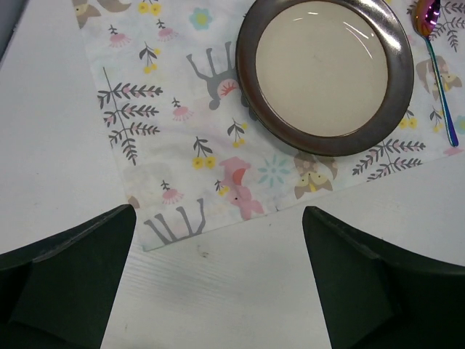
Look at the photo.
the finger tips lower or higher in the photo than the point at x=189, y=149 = lower
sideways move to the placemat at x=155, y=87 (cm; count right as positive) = -8
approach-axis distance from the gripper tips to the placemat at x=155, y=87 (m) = 0.21
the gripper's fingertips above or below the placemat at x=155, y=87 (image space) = below
